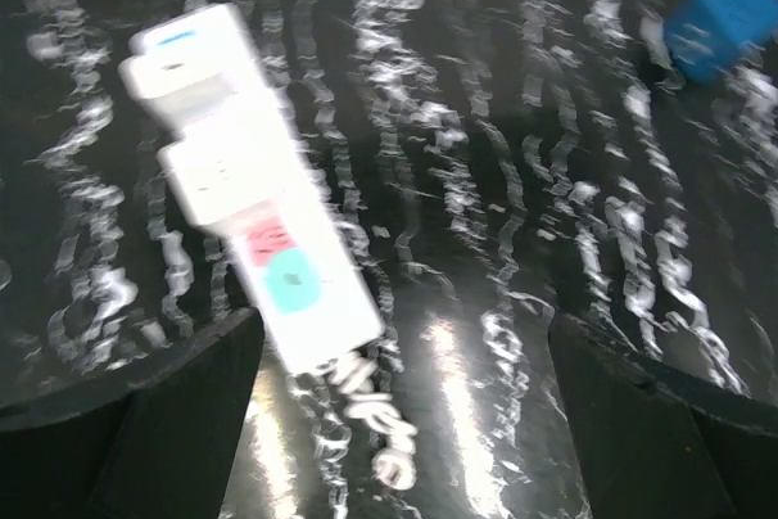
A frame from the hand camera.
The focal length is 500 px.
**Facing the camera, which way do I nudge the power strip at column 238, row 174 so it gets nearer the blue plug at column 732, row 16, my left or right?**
left

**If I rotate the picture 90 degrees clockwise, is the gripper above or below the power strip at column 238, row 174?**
below

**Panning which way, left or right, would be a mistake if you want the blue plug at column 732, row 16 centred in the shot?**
left

